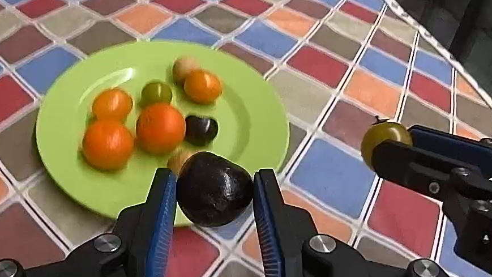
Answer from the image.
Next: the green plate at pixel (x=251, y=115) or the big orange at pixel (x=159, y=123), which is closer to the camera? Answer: The big orange
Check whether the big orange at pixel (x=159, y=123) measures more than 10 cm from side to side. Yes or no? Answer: No
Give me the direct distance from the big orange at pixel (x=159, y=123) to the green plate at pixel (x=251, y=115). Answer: 0.092 m
